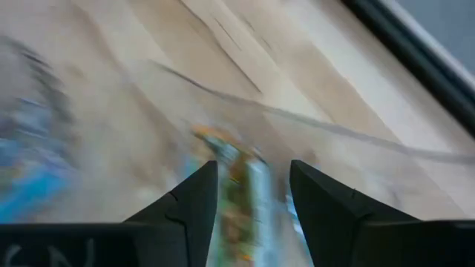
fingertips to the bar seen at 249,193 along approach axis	7.7 cm.
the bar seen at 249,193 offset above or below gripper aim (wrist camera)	Down 6.5 cm.
